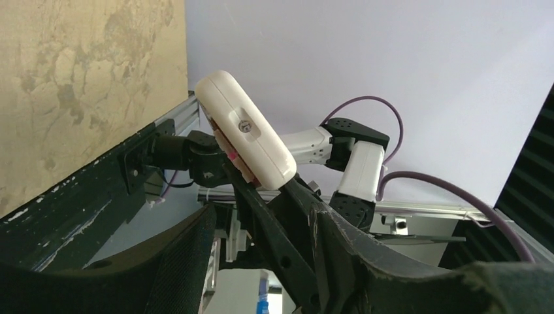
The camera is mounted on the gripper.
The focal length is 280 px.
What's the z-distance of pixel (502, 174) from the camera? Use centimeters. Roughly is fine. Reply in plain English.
The camera's distance to pixel (502, 174) comes out to 81 centimeters.
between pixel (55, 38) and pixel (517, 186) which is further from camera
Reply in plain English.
Checking pixel (55, 38) against pixel (517, 186), the farther from the camera turns out to be pixel (517, 186).
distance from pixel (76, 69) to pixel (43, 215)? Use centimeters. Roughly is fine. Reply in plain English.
The direct distance between pixel (76, 69) and pixel (43, 215) works out to 16 centimeters.
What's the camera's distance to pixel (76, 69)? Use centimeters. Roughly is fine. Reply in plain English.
The camera is separated from pixel (76, 69) by 31 centimeters.
